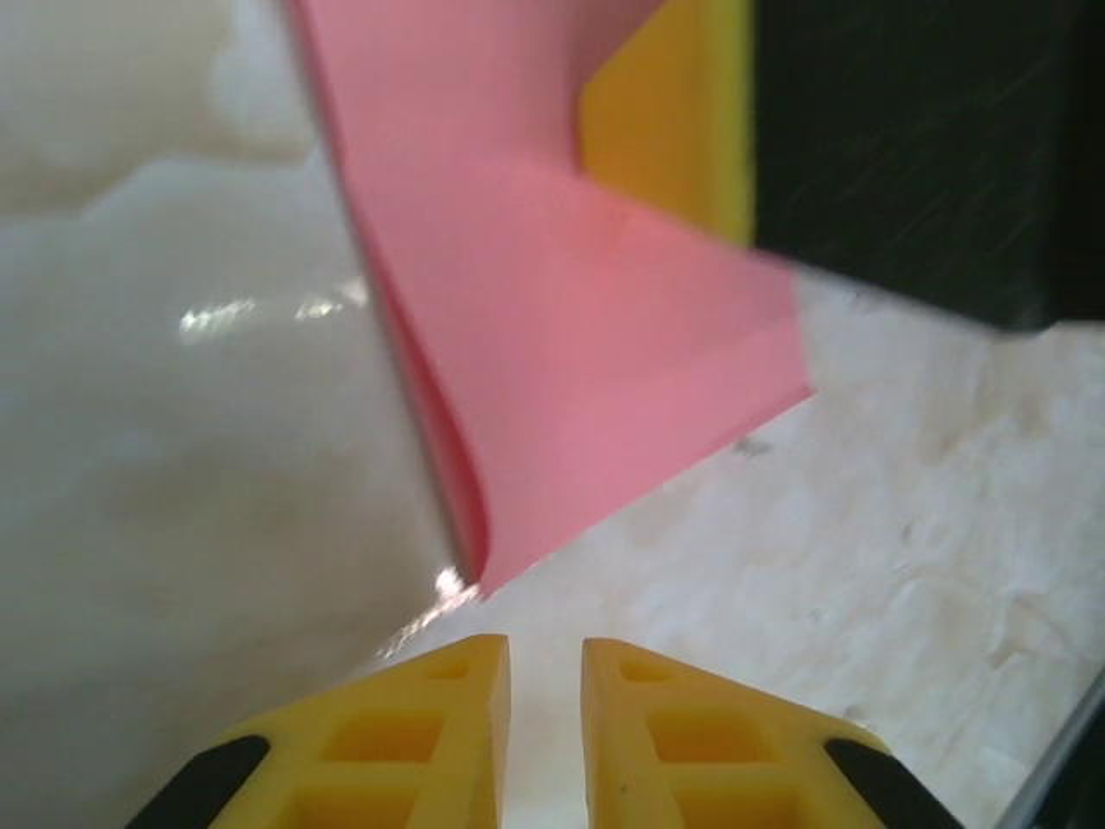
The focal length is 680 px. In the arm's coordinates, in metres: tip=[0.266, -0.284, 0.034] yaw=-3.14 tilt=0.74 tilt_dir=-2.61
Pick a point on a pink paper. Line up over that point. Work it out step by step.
Pink paper: at (589, 346)
Going straight down, the gripper lands at: (464, 619)
Gap right in the picture: about 0.025 m
Gap up in the picture: about 0.044 m
Picture right, in the arm's axes = (cos(yaw), sin(yaw)) = (cos(-3.14), sin(-3.14)) = (-1.000, -0.002)
Picture up, in the arm's axes = (-sin(yaw), cos(yaw)) = (0.002, -1.000)
Move = gap right * picture right + gap up * picture up = 0.025 * (-1.000, -0.002) + 0.044 * (0.002, -1.000) = (-0.025, -0.044) m
Target = tip + move = (0.266, -0.284) + (-0.025, -0.044) = (0.241, -0.328) m
Distance to move = sqrt((-0.025)^2 + (-0.044)^2) = 0.051 m
Lined up before the move (within 0.02 m)? 0.051 >= 0.02, so no
